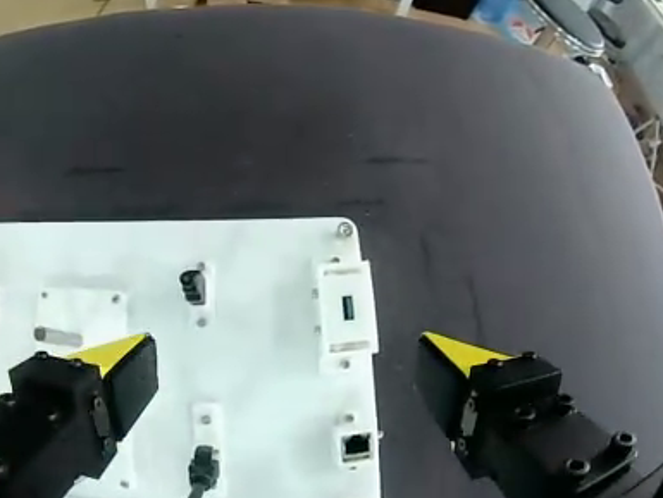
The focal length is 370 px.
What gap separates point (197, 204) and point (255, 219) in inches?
1.53

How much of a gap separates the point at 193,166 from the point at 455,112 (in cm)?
21.9

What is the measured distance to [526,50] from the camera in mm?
355

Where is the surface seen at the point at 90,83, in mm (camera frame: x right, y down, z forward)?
(-194, -131, 225)

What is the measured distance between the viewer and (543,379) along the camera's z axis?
0.238 ft

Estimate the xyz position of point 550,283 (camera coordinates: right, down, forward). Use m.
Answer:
(0.178, 0.032, 0.258)

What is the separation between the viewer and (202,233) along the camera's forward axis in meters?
0.205

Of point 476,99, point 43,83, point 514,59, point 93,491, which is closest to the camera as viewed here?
point 93,491

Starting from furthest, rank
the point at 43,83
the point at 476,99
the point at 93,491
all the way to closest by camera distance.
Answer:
the point at 476,99 → the point at 43,83 → the point at 93,491

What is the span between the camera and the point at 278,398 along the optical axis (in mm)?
188

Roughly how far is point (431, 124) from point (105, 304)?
0.874ft

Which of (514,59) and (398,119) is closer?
(398,119)

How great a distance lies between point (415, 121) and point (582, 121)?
9.69 inches

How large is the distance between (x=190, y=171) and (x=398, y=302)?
0.522 ft

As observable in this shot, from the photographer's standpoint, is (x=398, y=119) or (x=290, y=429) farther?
(x=398, y=119)

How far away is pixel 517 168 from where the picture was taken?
0.285 m

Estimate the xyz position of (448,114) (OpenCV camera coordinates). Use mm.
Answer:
(102, -112, 285)

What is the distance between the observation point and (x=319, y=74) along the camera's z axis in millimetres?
269

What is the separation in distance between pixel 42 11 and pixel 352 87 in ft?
5.600

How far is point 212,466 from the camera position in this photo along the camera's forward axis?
5.64 inches

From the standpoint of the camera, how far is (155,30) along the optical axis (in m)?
0.253

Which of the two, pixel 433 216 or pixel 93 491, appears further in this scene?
pixel 433 216

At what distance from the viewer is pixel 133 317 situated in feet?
0.597
